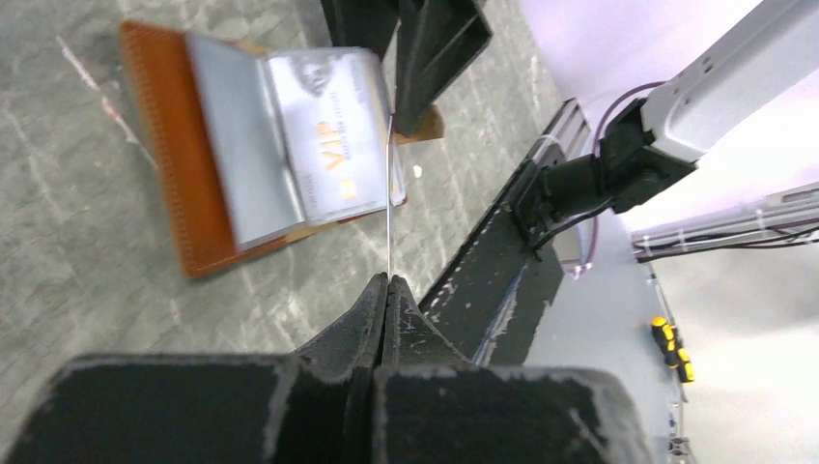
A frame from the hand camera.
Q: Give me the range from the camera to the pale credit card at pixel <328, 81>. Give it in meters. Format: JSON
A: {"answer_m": 0.235}
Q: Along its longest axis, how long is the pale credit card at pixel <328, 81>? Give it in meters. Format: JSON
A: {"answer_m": 0.095}
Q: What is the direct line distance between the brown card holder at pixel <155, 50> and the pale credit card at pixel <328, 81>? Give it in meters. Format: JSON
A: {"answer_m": 0.086}
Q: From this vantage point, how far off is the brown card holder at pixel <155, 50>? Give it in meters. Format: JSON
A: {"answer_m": 0.180}
